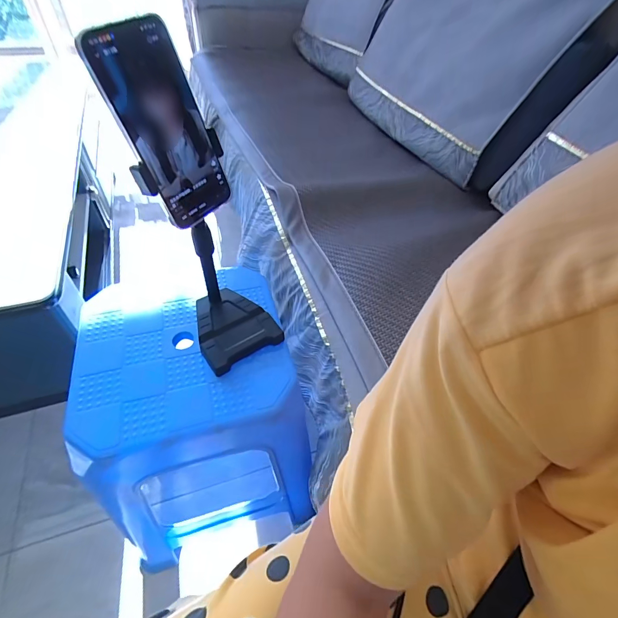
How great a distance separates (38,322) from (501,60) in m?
1.013

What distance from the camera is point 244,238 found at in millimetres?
809

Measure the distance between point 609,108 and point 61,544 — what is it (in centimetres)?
127.6

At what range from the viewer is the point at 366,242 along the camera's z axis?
65.8 centimetres

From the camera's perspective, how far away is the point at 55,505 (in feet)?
2.373

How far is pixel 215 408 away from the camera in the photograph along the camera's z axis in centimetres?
42.4

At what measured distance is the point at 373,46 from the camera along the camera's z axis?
3.705 feet

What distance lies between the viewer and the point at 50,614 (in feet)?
2.063

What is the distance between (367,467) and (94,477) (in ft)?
1.138

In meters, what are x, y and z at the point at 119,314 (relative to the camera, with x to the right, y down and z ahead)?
(-0.274, 0.008, 0.506)

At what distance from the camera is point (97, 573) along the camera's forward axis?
26.46 inches

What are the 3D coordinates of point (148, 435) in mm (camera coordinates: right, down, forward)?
(-183, 144, 398)

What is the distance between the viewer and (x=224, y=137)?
103.5cm

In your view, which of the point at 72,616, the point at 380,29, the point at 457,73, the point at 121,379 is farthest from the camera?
the point at 380,29

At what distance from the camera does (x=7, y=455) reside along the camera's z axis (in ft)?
2.515

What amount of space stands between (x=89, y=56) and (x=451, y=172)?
79.0 cm

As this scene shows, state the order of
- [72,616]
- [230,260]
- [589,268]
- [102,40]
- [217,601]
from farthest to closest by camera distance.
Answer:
1. [230,260]
2. [72,616]
3. [217,601]
4. [102,40]
5. [589,268]

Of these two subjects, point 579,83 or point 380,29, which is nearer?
point 579,83

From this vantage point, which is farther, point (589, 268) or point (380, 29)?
point (380, 29)

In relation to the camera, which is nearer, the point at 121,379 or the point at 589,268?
the point at 589,268

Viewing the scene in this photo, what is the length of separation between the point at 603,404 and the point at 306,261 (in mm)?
537

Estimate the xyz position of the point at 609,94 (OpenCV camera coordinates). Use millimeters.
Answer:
(504, -359, 586)

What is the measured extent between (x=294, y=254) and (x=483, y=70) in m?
0.575
